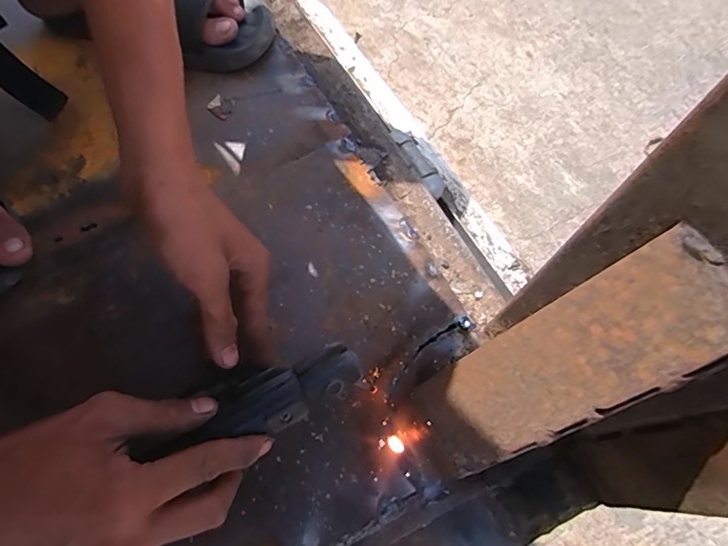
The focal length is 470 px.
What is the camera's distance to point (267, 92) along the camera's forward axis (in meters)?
0.46

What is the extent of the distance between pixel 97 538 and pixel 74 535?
0.01 m

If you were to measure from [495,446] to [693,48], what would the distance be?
270.4cm

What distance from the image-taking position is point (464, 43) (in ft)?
7.26

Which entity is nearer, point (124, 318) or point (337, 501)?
point (337, 501)

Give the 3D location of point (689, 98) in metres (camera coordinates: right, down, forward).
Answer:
(1.306, -0.709, 2.098)

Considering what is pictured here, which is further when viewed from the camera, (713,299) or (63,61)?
(63,61)

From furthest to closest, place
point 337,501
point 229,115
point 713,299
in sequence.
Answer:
point 229,115, point 337,501, point 713,299

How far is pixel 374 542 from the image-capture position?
0.32m

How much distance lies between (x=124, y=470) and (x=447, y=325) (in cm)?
25.1

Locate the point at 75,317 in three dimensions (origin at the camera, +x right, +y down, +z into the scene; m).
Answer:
(-0.234, 0.036, 0.360)

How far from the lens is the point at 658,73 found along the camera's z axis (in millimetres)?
2246

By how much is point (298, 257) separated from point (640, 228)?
0.25 meters

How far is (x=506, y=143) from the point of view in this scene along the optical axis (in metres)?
2.00

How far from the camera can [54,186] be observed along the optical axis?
40.7 cm

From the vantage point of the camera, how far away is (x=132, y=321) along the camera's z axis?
0.36 metres

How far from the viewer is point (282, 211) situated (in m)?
0.42

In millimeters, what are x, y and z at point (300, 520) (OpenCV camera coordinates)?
(-44, 167, 316)

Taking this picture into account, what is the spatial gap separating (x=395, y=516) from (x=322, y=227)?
0.23m

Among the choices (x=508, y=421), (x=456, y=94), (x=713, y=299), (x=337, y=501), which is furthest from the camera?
(x=456, y=94)

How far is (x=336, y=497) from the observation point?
32.5 cm

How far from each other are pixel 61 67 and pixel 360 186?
13.71 inches

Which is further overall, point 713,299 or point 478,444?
point 478,444
